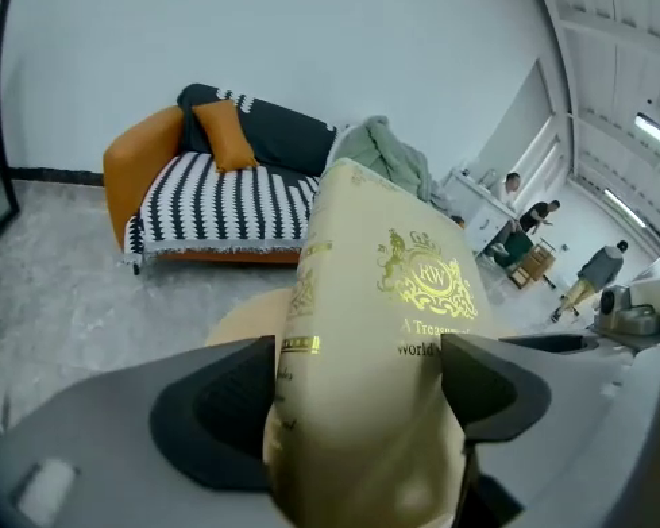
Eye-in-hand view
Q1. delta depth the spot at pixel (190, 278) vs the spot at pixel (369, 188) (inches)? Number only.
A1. 27.7

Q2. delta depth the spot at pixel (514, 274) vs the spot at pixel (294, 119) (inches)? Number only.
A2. 67.3

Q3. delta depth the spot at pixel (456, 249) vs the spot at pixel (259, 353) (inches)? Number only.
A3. 2.3

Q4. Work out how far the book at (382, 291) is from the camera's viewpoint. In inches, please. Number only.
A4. 3.9

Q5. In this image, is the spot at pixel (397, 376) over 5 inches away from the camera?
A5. No

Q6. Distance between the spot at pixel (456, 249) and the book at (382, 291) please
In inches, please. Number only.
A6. 3.2

